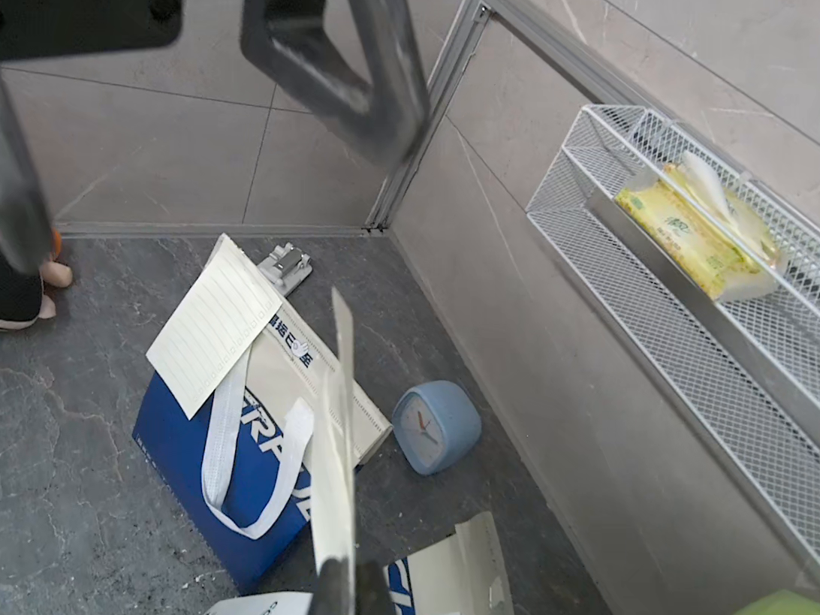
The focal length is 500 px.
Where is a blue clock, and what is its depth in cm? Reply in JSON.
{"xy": [433, 420], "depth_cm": 60.3}
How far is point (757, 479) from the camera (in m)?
0.419
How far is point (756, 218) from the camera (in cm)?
44.0
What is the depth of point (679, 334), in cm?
52.4
